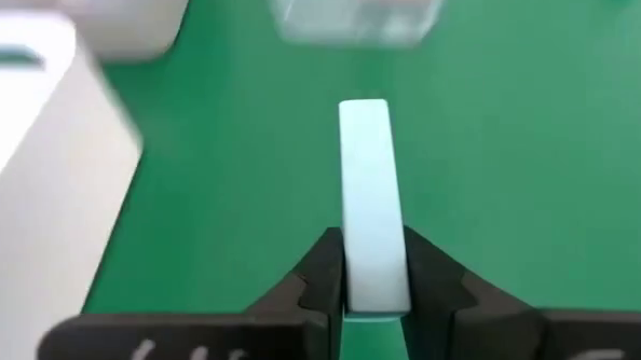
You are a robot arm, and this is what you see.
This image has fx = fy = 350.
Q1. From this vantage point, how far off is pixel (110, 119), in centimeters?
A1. 19.3 cm

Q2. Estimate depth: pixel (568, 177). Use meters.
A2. 0.195 m

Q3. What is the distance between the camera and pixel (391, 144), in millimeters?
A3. 100 mm

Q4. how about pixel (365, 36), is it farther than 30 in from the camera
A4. no

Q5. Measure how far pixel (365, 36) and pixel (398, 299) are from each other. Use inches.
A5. 9.2 in

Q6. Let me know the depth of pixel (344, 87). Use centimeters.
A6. 24.4 cm

